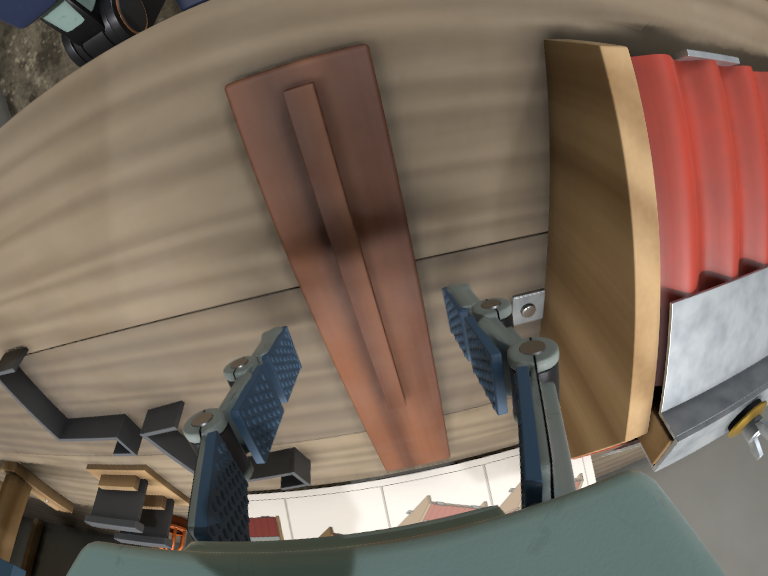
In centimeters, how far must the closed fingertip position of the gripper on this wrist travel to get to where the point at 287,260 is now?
6.2

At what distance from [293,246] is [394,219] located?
0.049 metres

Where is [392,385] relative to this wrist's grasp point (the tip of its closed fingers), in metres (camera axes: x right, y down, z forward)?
(0.012, 0.035, 0.061)

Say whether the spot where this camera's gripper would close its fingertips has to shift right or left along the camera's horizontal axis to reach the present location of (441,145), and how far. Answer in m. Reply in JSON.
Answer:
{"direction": "right", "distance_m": 0.033}

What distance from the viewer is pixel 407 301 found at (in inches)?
7.94

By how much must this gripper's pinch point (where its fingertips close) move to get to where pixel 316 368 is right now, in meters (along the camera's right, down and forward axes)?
(-0.037, 0.026, 0.071)

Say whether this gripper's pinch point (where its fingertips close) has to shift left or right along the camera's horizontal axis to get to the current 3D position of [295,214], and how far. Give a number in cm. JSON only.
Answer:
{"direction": "left", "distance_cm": 3.3}

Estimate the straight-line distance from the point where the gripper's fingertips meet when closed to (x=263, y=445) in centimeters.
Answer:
6.5

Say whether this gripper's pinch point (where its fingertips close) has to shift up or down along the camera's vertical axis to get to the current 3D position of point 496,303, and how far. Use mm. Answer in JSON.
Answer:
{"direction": "up", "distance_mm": 20}

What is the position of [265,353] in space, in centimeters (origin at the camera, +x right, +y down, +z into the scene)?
(-5.1, 2.8, 15.5)

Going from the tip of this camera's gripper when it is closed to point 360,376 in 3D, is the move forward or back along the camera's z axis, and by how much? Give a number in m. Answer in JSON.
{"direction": "forward", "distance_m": 0.065}

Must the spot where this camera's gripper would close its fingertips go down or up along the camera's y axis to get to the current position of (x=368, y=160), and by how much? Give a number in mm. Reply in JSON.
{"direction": "up", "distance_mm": 79}

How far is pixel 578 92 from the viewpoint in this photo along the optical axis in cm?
12.5

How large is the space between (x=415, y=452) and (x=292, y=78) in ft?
0.938

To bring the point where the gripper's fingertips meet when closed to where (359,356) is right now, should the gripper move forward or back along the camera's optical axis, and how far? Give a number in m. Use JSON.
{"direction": "forward", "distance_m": 0.054}

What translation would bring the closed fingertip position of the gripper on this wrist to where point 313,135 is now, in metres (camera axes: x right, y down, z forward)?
(-0.021, -0.085, -0.031)

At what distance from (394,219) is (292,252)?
0.050 metres

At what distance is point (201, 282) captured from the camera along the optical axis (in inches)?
7.55

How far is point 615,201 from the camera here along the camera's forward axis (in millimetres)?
124

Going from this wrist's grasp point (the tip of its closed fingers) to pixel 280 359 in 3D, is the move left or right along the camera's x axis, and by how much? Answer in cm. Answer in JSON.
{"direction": "left", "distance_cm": 4.0}
